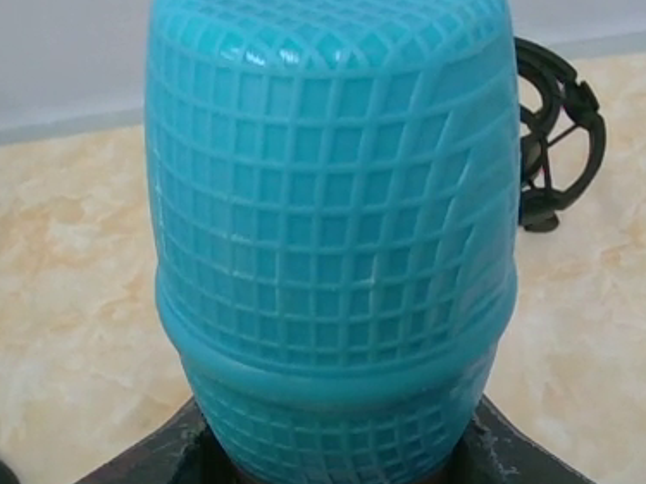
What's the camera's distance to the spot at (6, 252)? 594 mm from the camera.
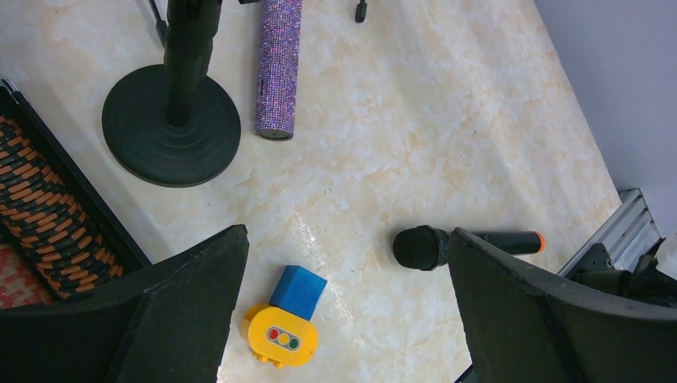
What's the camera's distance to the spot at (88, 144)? 273 mm from the camera.
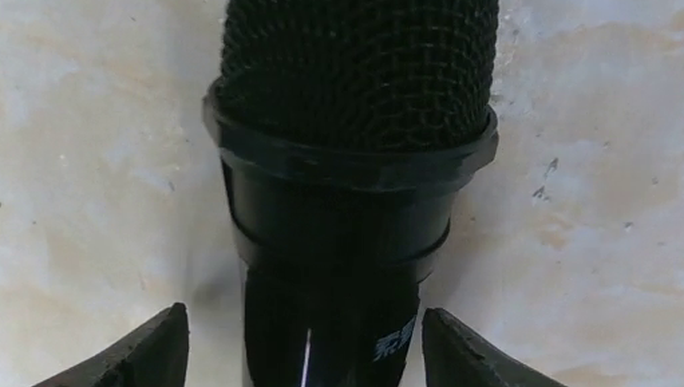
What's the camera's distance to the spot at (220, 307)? 152 mm from the camera.
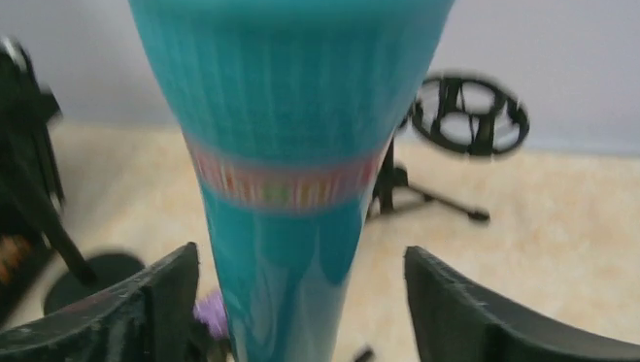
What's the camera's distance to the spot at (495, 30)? 533 mm from the camera.
